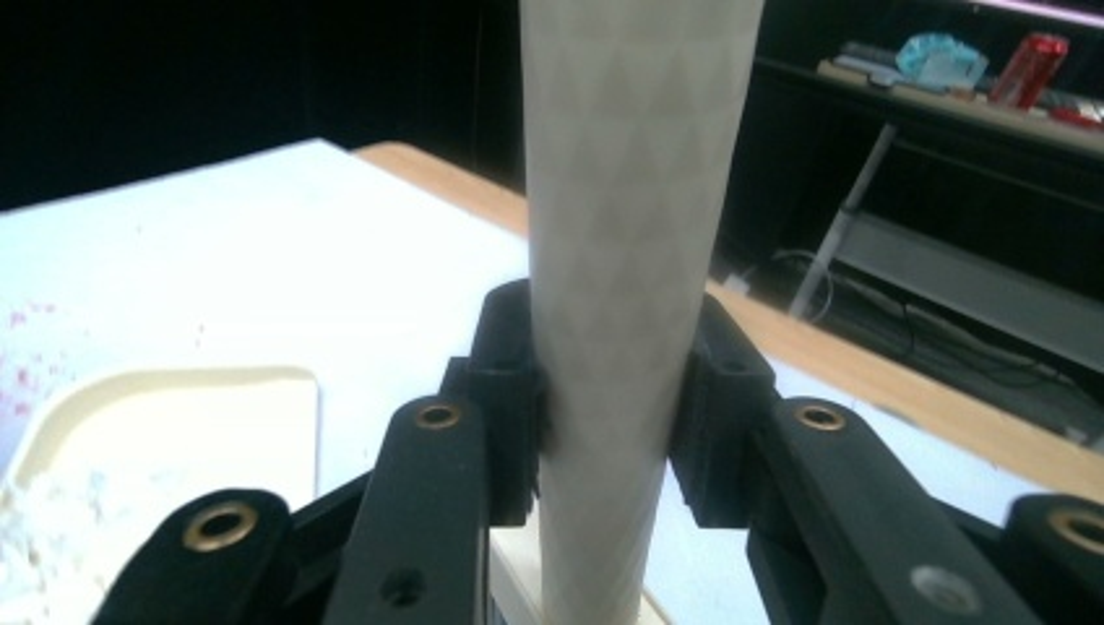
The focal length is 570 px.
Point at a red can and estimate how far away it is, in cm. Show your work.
Position in the image: (1040, 53)
Opposite edges: (1013, 60), (1048, 82)
Size in the image = √((1048 − 1013)² + (82 − 60)²) = 41 px
Real size ≈ 6.4 cm
Distance = focal length × real size / size in the image = 570 × 6.4 / 41 = 89.0 cm
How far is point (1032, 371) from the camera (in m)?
1.583
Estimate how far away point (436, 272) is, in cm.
40.2
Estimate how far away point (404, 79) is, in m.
1.370
